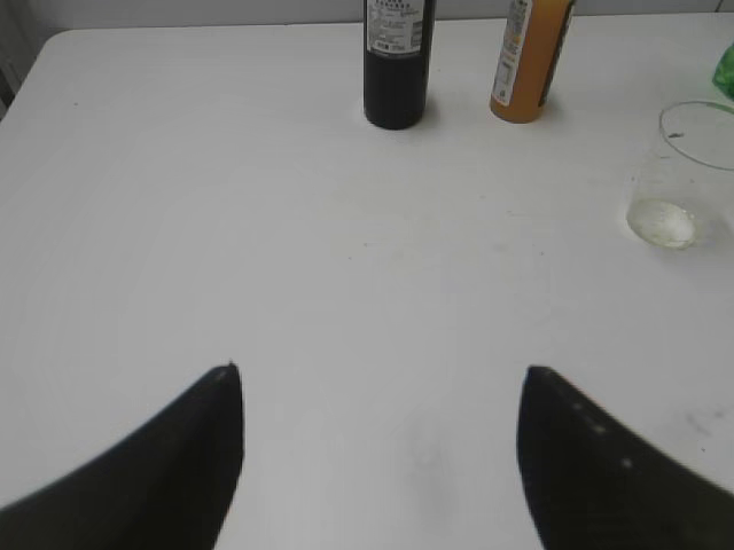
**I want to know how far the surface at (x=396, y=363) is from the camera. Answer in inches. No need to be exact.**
14 inches

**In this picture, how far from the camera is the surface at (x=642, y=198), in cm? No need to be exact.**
43 centimeters

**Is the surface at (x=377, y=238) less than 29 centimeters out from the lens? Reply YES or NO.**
NO

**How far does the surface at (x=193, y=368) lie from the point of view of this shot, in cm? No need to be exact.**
35 centimeters

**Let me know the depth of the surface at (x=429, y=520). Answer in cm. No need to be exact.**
29 centimeters

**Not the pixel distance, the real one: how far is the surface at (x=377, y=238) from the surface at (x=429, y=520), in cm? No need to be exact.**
20 centimeters

